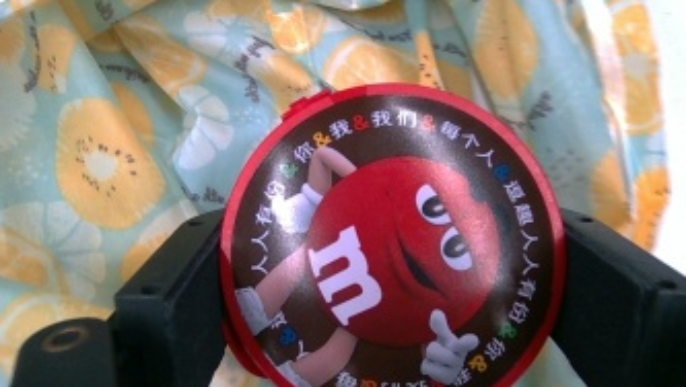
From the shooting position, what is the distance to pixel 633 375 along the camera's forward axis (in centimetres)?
6.9

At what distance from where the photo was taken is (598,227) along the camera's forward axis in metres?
0.087

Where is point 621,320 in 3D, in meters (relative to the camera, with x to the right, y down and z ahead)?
(0.045, 0.021, 0.072)

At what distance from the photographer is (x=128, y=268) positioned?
0.163 meters

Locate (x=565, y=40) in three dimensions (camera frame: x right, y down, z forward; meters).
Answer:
(0.071, -0.049, 0.142)

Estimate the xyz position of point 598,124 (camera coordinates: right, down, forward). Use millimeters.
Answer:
(82, -22, 143)

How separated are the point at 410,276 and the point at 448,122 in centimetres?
3.0

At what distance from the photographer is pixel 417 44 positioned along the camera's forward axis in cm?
19.6

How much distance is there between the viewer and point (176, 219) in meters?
0.164

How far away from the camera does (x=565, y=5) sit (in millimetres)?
171

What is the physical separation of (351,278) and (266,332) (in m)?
0.018

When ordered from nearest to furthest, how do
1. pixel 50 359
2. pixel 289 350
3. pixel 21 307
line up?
pixel 50 359, pixel 289 350, pixel 21 307

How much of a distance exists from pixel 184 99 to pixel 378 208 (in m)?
0.123

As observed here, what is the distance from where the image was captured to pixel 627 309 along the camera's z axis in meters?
0.070

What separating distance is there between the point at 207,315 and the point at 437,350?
42 millimetres

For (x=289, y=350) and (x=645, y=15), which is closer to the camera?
(x=289, y=350)

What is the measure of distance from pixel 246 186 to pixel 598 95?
0.400ft

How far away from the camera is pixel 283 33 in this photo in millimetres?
187

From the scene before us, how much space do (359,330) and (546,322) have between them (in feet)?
0.116

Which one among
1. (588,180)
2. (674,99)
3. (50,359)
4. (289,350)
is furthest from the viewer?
(674,99)

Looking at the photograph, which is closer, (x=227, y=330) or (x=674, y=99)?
(x=227, y=330)

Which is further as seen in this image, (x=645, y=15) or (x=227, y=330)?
(x=645, y=15)

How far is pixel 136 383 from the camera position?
0.215ft
